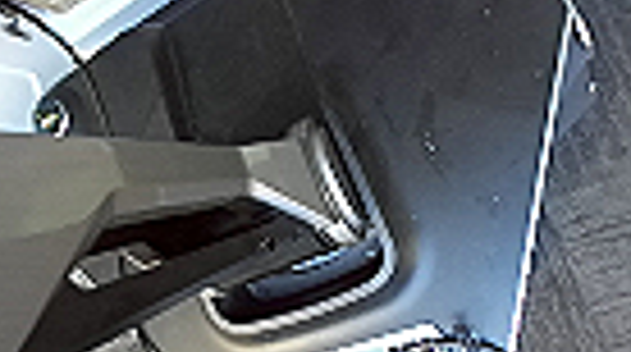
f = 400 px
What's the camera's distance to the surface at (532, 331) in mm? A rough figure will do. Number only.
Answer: 633
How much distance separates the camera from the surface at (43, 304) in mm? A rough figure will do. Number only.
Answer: 111
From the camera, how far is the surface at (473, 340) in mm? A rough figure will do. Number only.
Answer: 362
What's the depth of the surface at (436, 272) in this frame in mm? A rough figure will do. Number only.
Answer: 380
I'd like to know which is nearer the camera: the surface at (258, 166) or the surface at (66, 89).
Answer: surface at (258, 166)
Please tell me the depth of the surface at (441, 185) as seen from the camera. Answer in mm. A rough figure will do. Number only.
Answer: 386
